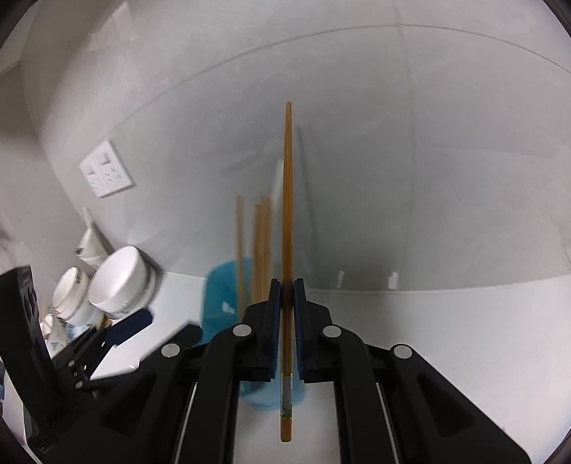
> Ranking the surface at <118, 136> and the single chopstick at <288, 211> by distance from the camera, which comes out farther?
the surface at <118, 136>
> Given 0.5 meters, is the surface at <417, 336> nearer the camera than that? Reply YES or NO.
YES
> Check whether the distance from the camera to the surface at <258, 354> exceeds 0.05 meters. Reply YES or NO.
YES
